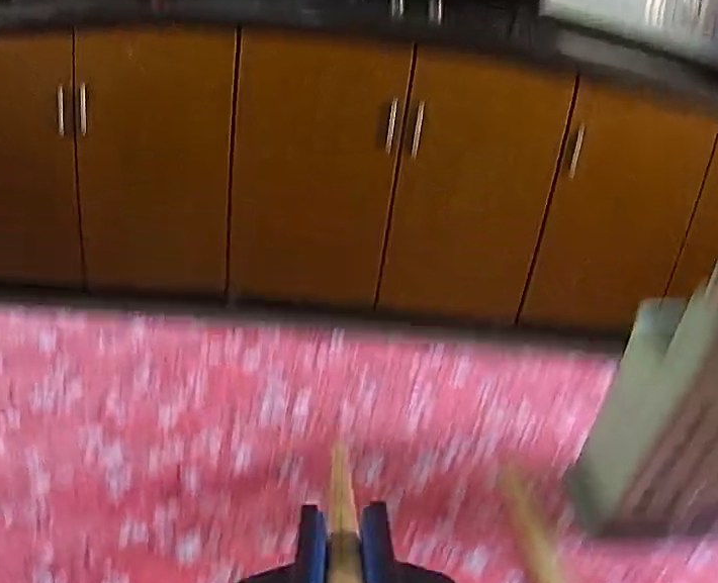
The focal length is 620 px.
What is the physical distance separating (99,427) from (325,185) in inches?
44.99

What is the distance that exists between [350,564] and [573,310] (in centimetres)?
157.1

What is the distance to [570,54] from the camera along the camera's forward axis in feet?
4.311

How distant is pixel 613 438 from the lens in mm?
272

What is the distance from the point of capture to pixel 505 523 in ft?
0.915

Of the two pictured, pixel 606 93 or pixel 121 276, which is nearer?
pixel 606 93

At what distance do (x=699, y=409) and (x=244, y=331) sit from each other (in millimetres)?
269

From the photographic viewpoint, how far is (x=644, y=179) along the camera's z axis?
1.391 metres

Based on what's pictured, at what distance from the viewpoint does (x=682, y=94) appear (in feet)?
4.225

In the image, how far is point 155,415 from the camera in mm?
310

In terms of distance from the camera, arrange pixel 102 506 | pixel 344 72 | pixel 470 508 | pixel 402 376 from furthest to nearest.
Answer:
pixel 344 72 > pixel 402 376 > pixel 470 508 > pixel 102 506

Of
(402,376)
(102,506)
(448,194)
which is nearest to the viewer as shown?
(102,506)

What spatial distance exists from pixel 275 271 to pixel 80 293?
0.530 m

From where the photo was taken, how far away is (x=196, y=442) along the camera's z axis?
298 mm

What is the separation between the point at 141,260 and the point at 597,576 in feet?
4.575

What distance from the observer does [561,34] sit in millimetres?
1719

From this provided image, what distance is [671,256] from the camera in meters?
1.495

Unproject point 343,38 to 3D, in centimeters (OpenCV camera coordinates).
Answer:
(-3.0, -53.6, 123.8)

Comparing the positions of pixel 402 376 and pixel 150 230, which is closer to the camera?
pixel 402 376

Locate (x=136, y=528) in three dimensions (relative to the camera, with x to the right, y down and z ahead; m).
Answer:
(-0.098, 0.102, 0.245)

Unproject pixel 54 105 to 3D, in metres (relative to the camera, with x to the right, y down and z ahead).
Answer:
(-0.688, -0.446, 1.263)

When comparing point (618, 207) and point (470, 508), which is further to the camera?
point (618, 207)

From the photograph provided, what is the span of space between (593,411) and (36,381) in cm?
33.5
